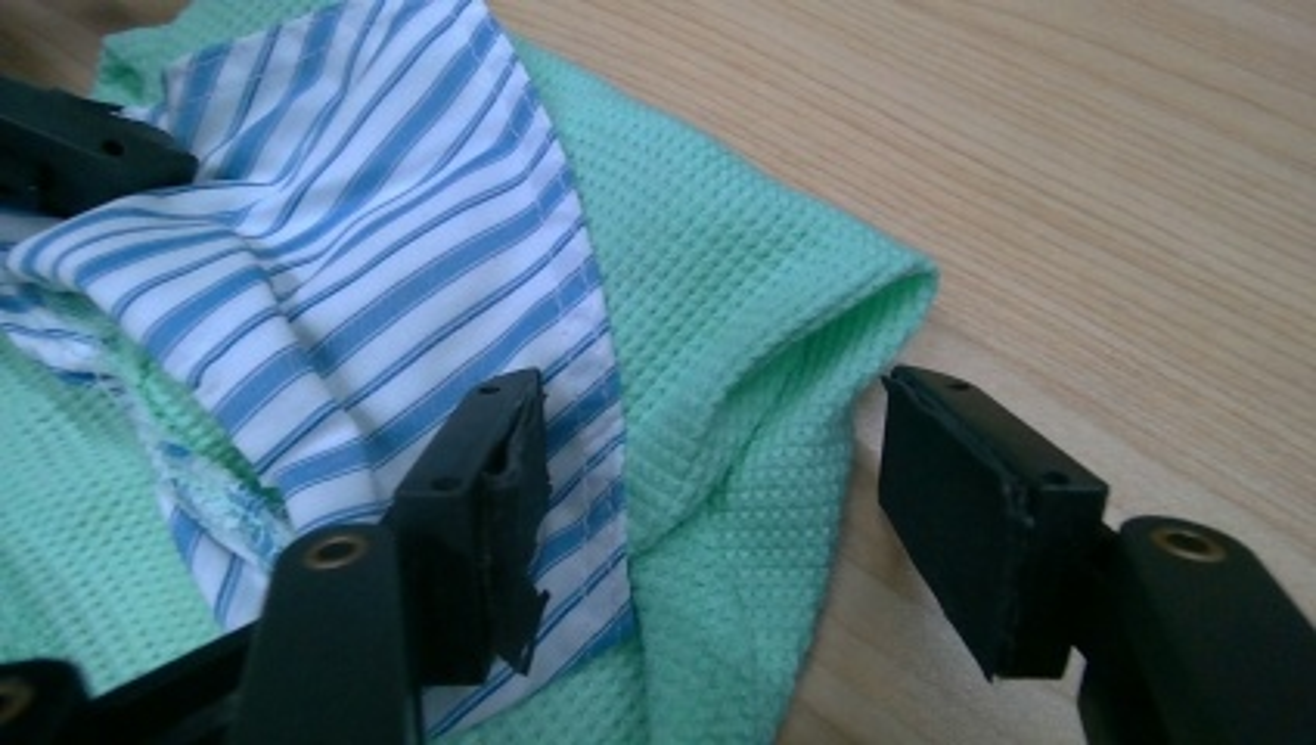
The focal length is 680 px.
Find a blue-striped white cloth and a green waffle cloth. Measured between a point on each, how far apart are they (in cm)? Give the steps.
Blue-striped white cloth: at (364, 271), depth ≈ 10.2 cm
Green waffle cloth: at (771, 299), depth ≈ 9.4 cm
Difference in the image plane ≈ 6.0 cm
Depth difference = 10.2 - 9.4 = 0.8 cm
Distance = sqrt(difference in the image plane^2 + depth difference^2) = sqrt(6.0^2 + 0.8^2) = 6.1 cm
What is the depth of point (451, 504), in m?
0.06
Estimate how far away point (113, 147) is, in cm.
10.2
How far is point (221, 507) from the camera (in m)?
0.09
